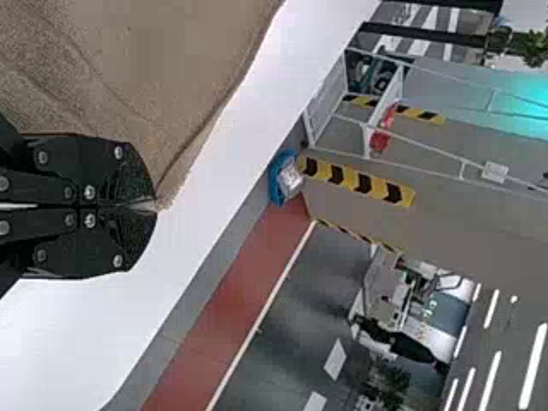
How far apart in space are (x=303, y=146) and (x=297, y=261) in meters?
1.20

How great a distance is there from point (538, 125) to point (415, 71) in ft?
2.84

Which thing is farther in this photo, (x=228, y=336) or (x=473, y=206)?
(x=228, y=336)

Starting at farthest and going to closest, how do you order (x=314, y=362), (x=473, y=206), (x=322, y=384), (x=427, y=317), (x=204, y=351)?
(x=427, y=317), (x=322, y=384), (x=314, y=362), (x=204, y=351), (x=473, y=206)

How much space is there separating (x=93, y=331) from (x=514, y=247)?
2220 mm

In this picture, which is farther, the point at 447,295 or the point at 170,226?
the point at 447,295

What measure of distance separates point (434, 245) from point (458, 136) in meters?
0.72

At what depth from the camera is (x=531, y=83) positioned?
2380 millimetres

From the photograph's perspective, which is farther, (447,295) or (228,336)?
(447,295)

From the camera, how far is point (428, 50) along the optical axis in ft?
15.99

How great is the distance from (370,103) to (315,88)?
2.14m

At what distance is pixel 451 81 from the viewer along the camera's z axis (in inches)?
97.52

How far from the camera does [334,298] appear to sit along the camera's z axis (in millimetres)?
5023

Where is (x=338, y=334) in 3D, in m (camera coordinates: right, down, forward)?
(1.064, 2.143, 6.145)

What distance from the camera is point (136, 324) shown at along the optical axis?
43.1 cm

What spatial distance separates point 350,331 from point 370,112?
18.002 ft

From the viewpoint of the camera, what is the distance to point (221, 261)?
2.19 meters

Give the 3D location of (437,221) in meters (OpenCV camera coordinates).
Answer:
(0.967, 0.096, 2.181)

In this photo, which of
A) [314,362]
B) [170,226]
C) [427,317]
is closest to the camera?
[170,226]

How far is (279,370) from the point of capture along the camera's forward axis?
13.045 ft

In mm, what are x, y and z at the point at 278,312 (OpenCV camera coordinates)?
(39, 962, 3347)

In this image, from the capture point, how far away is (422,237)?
2423 mm

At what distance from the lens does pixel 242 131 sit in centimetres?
47.2
